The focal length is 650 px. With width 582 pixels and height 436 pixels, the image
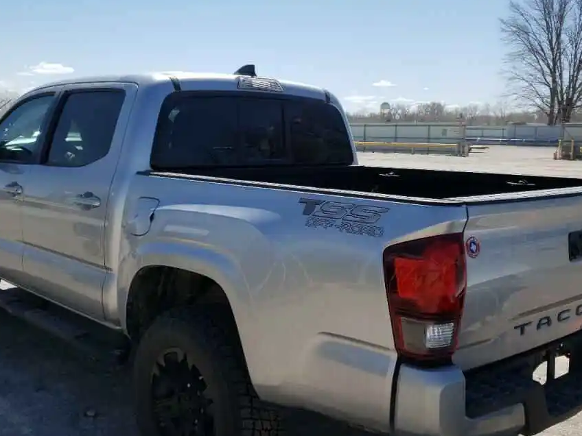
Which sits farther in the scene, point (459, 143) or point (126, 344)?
point (459, 143)

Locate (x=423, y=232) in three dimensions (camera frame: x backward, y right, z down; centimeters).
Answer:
(-216, 44, 5)

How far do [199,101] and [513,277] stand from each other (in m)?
2.14

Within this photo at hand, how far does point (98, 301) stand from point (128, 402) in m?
0.83

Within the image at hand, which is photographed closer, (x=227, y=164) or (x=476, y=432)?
(x=476, y=432)

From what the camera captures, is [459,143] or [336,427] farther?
[459,143]

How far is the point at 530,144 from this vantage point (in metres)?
52.2

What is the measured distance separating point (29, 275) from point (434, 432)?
303cm

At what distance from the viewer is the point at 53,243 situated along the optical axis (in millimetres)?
3938

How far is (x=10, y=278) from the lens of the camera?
457cm

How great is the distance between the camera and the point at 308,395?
2520 mm

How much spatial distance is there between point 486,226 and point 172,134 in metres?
2.00

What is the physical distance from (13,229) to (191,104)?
1627 millimetres

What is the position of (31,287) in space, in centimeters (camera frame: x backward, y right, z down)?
(-432, -173, 46)

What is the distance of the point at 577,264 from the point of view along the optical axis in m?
2.74

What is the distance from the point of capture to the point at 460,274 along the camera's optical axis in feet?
7.22

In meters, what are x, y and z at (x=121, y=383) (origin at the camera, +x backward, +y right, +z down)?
(-4.35, -1.13, 1.11)

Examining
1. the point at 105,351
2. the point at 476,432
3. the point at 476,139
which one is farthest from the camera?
the point at 476,139

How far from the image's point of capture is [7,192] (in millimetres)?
4412

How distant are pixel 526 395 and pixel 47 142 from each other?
3.22 meters

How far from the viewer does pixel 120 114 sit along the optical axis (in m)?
3.67

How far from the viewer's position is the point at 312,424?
3806mm

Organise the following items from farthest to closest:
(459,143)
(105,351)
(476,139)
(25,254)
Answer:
(476,139), (459,143), (25,254), (105,351)
